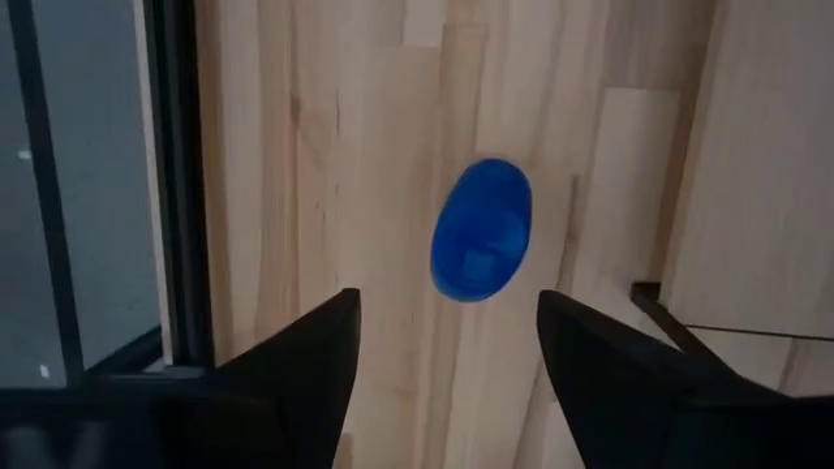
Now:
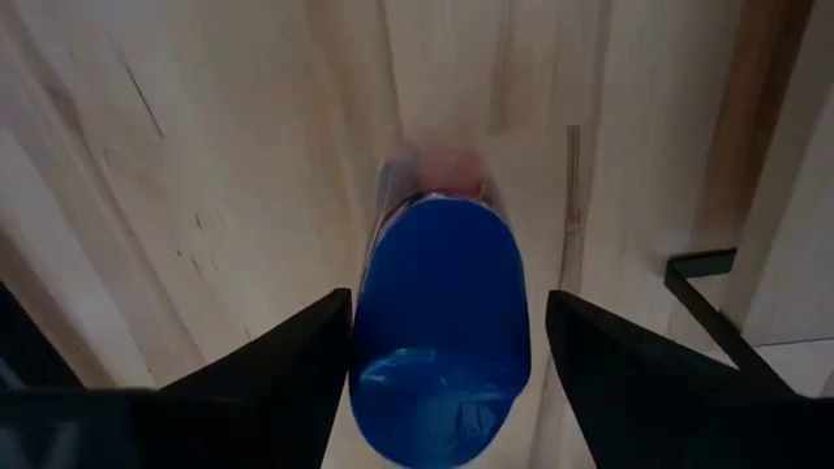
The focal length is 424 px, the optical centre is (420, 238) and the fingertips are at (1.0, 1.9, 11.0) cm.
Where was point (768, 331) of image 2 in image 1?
[687, 315]
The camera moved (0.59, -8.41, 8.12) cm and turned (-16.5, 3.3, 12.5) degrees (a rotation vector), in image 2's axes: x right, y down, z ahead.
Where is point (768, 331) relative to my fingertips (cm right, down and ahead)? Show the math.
In image 1: (687, 315)
Lens distortion: small
Without the rotation = (687, 315) rotated by (16.5, -3.3, -12.5) degrees = (653, 137)
Disparity in y = 137 - 331 = -194 px
Pixels from centre = 137 - 238 = -101 px
Depth = (focal length * move down - pixels from centre * move ahead) / disparity = (424 * (-8.41) - (-101) * 8.12) / (-194) = (-3565.84 - (-820.12)) / (-194) = -2745.72 / (-194) = 14.2 cm
Right of the camera: about 11.9 cm
Down from the camera: about 3.2 cm
Offset = (right, down, depth) - fingertips = (11.9, 3.2, 14.2) - (1.0, 1.9, 11.0) = (10.9, 1.3, 3.2) cm
If I closed now, would that point be between the fingertips? no
